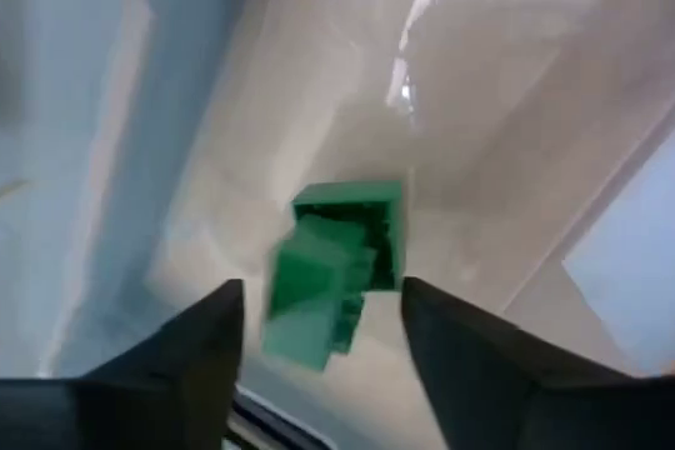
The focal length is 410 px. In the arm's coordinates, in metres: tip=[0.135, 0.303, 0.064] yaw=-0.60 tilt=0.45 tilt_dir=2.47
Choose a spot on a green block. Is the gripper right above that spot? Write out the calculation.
Green block: at (333, 270)
Spot straight below the gripper: (322, 299)
Error right in the picture ≈ 0.004 m
Error up in the picture ≈ 0.011 m
Picture right, in the arm's axes = (cos(yaw), sin(yaw)) = (cos(-0.60), sin(-0.60)) = (0.825, -0.565)
Picture up, in the arm's axes = (-sin(yaw), cos(yaw)) = (0.565, 0.825)
Move = error right * picture right + error up * picture up = 0.004 * (0.825, -0.565) + 0.011 * (0.565, 0.825) = (0.010, 0.007) m
Goal = tip + move = (0.135, 0.303) + (0.010, 0.007) = (0.145, 0.310) m
Length of the move = sqrt(0.010^2 + 0.007^2) = 0.012 m
Lined up (within 0.02 m)? 0.012 < 0.02, so yes
